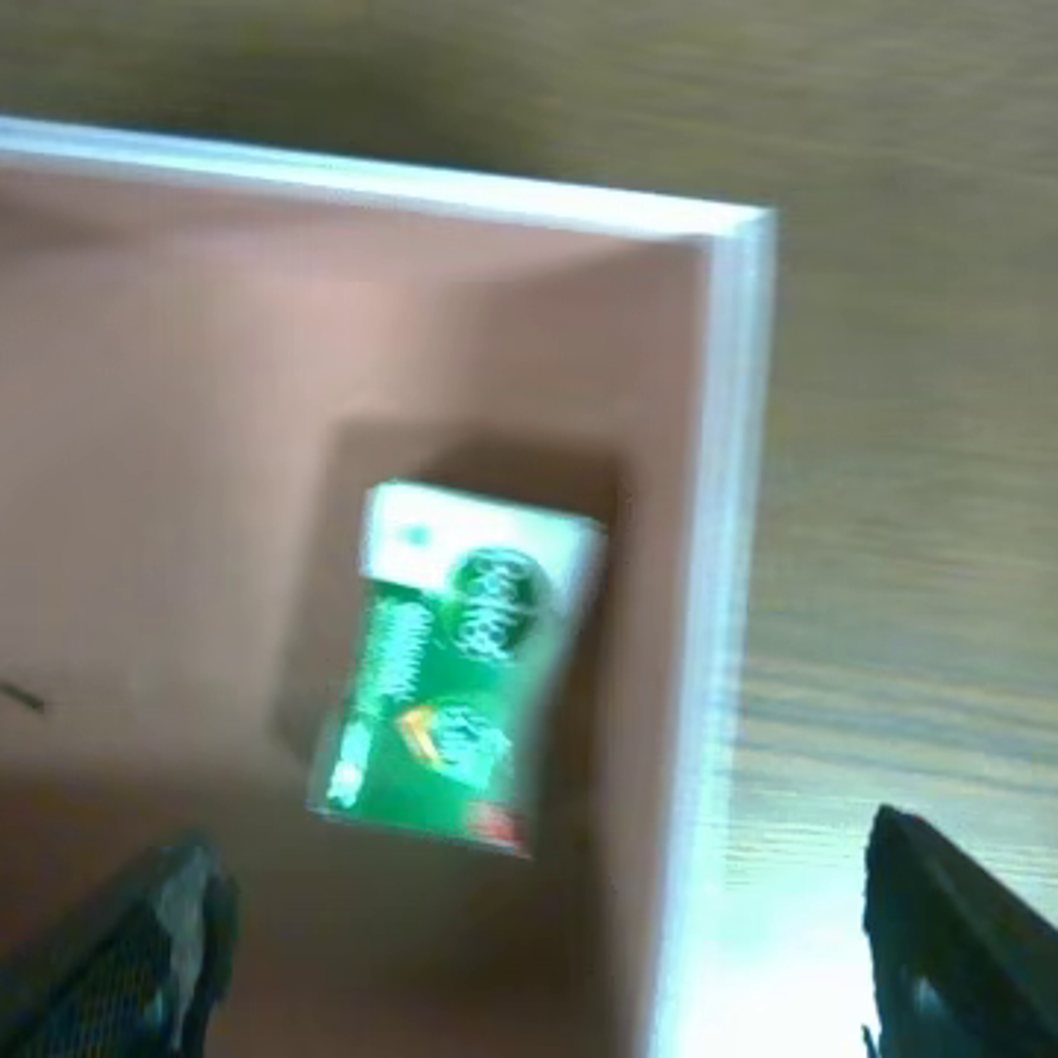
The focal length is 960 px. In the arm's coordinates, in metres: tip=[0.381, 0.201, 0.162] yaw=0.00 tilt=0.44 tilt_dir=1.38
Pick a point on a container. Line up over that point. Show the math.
Container: at (54, 354)
Spot straight below the gripper: (457, 669)
Offset right in the picture: about -0.108 m
Offset up in the picture: about 0.082 m
Picture right, in the arm's axes = (cos(yaw), sin(yaw)) = (cos(0.00), sin(0.00)) = (1.000, 0.000)
Picture up, in the arm's axes = (-sin(yaw), cos(yaw)) = (0.000, 1.000)
Move = offset right * picture right + offset up * picture up = -0.108 * (1.000, 0.000) + 0.082 * (0.000, 1.000) = (-0.108, 0.082) m
New position = tip + move = (0.381, 0.201) + (-0.108, 0.082) = (0.273, 0.283) m
Length of the move = sqrt((-0.108)^2 + 0.082^2) = 0.136 m
Lined up before moving (within 0.02 m)? 0.136 >= 0.02, so no
